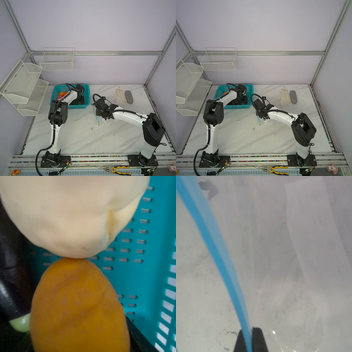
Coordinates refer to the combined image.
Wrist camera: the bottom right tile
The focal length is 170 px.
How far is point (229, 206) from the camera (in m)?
0.208
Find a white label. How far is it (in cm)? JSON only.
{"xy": [318, 233], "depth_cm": 19.0}
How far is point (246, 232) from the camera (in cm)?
20.1
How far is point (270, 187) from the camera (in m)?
0.205
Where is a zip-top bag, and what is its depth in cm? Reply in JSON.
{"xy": [350, 226], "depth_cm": 18.7}
